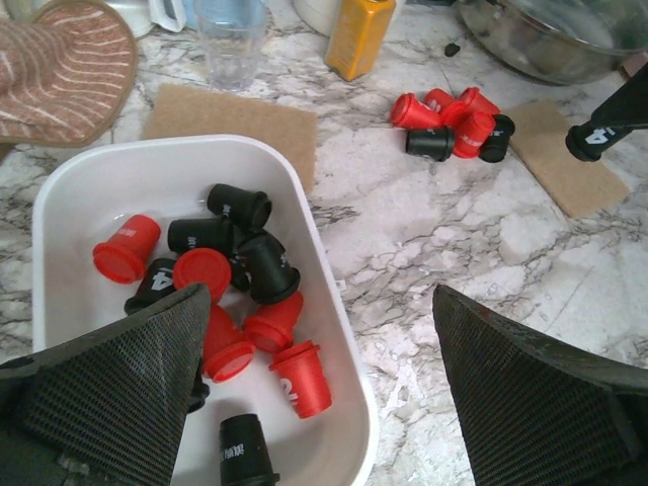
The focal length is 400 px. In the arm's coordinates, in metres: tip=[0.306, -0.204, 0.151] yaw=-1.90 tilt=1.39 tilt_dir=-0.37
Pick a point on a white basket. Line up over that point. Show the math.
White basket: pixel (92, 193)
Spot straight below the gripper: (272, 363)
Offset right in the image ≈ -0.131 m
Offset up in the image ≈ 0.105 m
Image right, in the arm's axes = (cos(yaw), sin(yaw)) = (cos(-1.90), sin(-1.90)) = (-0.323, -0.946)
Image up, in the arm's axes = (-sin(yaw), cos(yaw)) = (0.946, -0.323)
Move = offset right × image right + offset up × image up = -0.131 × (-0.323, -0.946) + 0.105 × (0.946, -0.323) = (0.142, 0.090) m
Target = tip + move = (0.306, -0.204) + (0.142, 0.090) = (0.448, -0.114) m
Distance to move = √(0.142² + 0.090²) = 0.168 m
Lined up before the move (within 0.02 m)? 0.168 ≥ 0.02, so no
